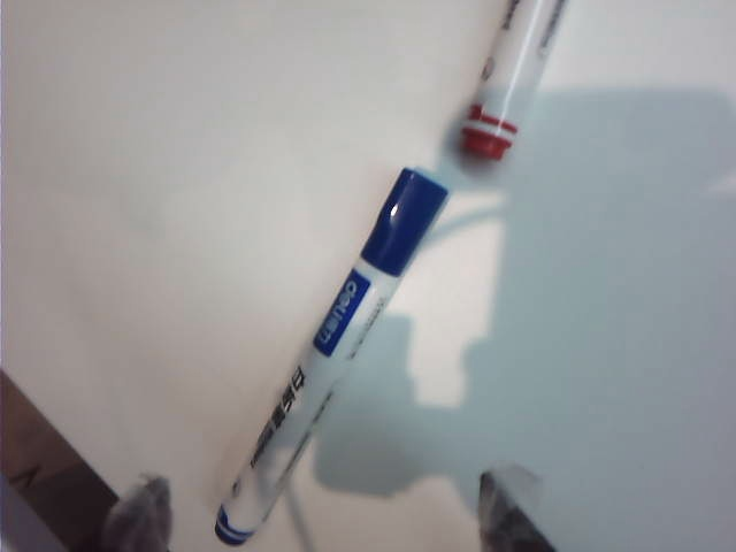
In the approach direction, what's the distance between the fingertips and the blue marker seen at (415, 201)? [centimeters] 8 centimeters
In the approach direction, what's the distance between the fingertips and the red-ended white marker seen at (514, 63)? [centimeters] 10 centimeters
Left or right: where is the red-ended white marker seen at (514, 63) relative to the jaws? Right
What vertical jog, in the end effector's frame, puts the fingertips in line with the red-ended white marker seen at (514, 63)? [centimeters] Up by 6 centimeters
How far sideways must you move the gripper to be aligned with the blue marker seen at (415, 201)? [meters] Right by 0.02 meters
